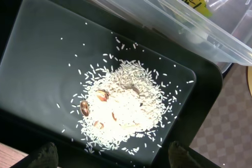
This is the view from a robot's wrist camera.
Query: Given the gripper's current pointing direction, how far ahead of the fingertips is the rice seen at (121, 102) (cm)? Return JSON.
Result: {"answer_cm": 11.7}
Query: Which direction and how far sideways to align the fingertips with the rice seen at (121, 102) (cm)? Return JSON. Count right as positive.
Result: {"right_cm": 1.3}
